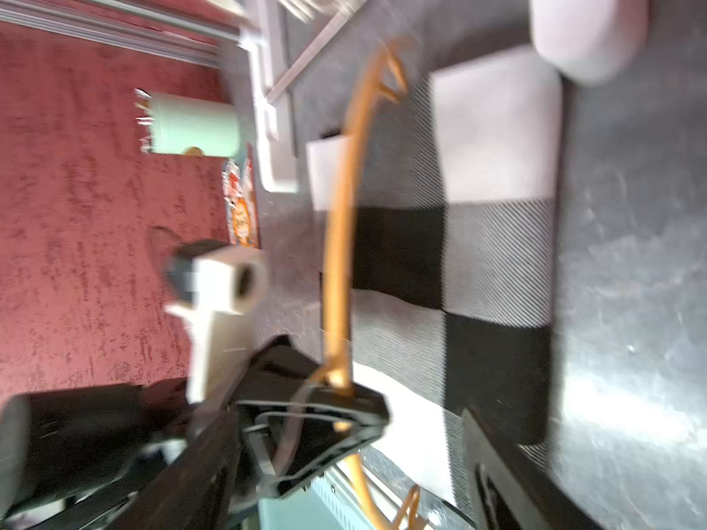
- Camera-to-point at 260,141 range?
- 42.1 centimeters
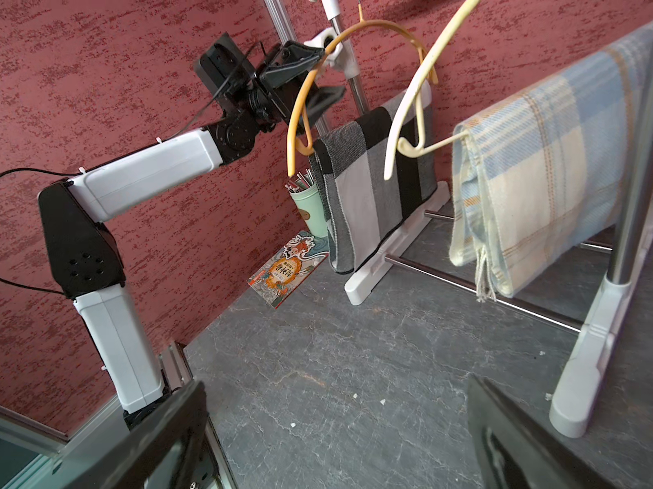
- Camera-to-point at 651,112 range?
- 24.1 centimeters
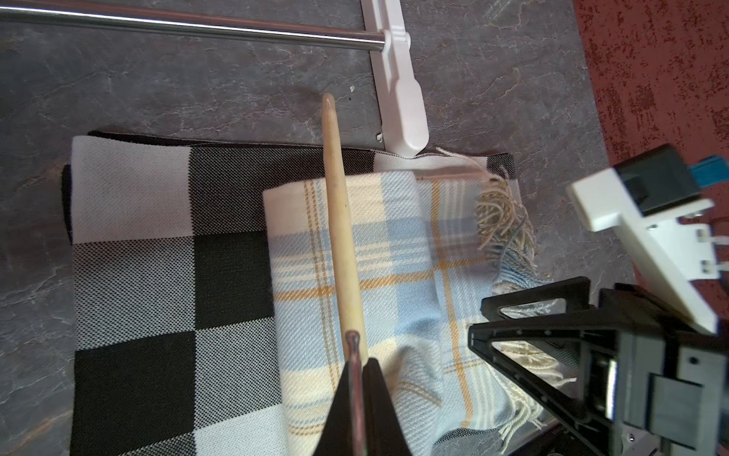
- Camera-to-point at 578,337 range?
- 13.3 centimeters
